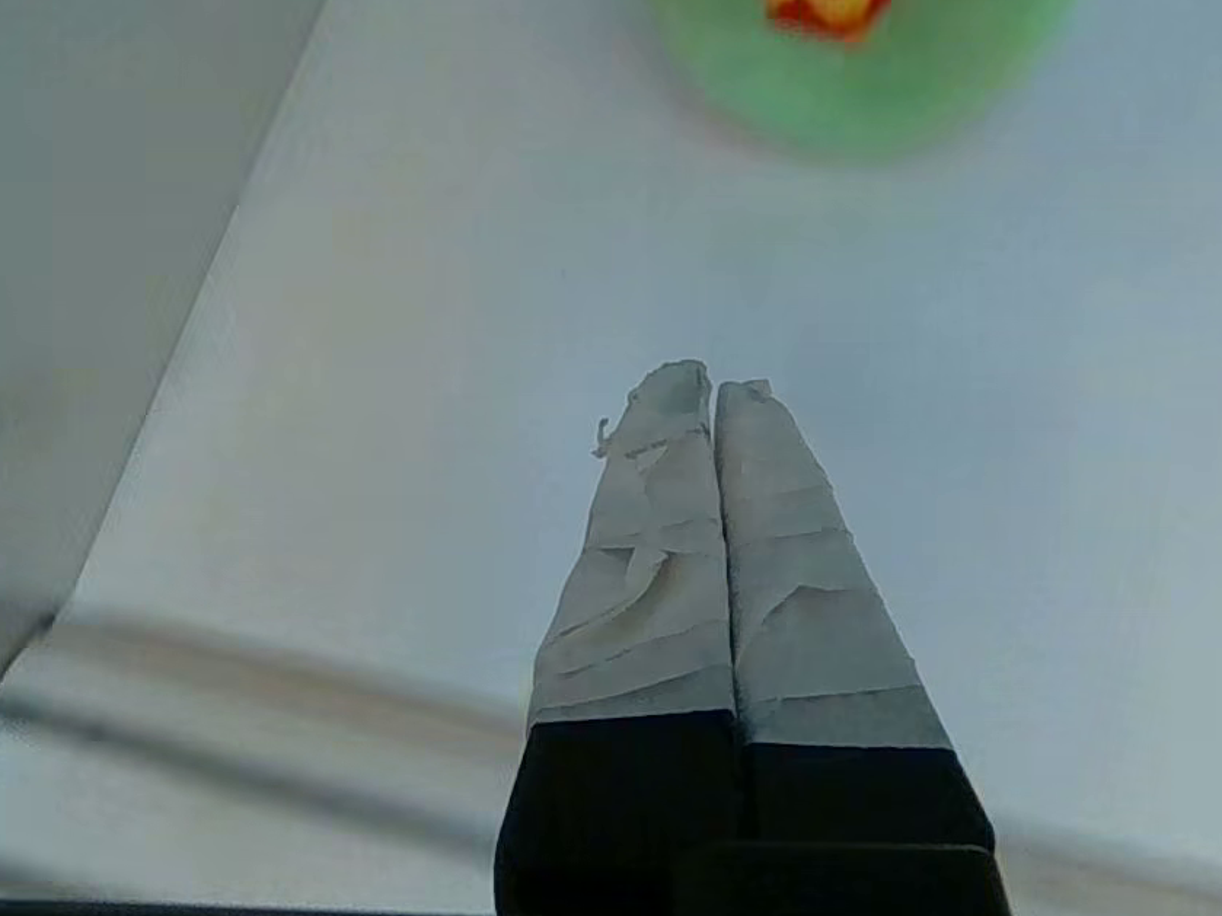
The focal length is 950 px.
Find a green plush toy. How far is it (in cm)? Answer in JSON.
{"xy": [851, 63], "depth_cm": 28.5}
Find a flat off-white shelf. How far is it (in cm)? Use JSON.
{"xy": [1135, 412], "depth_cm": 24.4}
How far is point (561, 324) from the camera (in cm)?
27.1
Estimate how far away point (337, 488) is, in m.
0.264
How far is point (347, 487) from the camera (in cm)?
26.4
